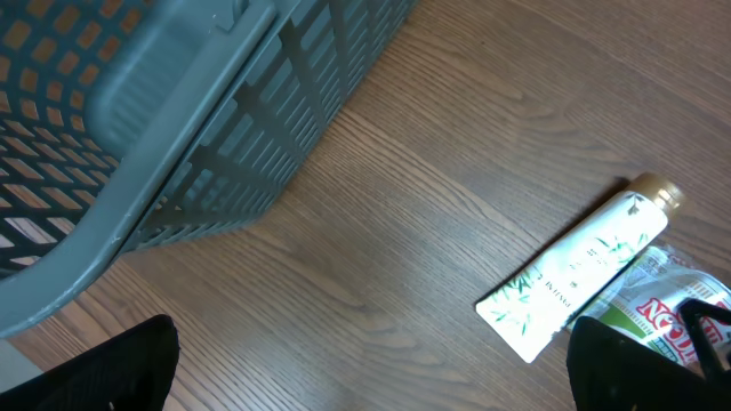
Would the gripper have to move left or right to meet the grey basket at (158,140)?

Left.

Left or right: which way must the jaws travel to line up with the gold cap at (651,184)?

Right.

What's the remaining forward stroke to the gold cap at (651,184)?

25.1 cm.

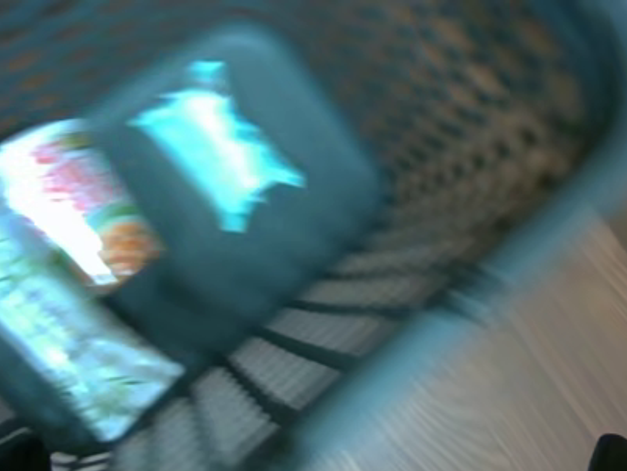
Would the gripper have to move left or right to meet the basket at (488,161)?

Right.

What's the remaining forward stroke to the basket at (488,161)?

23.7 cm.

